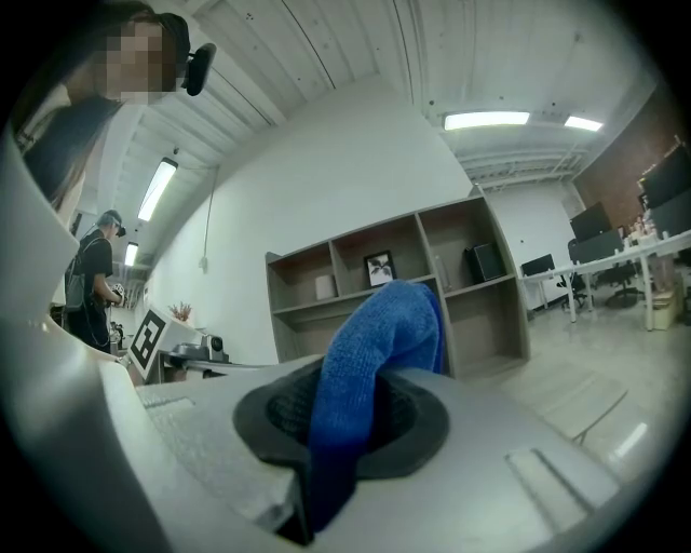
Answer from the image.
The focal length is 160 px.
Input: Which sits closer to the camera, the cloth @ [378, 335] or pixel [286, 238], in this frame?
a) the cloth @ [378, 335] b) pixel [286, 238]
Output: a
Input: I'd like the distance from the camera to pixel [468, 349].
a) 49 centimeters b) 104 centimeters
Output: a
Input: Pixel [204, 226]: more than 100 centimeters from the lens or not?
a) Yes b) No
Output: a
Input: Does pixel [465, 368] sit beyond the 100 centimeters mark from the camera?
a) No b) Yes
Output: a
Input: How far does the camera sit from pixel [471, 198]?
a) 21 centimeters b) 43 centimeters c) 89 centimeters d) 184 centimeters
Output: b
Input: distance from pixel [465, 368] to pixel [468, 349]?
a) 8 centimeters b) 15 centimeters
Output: a
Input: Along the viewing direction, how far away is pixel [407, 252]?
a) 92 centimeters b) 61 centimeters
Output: b
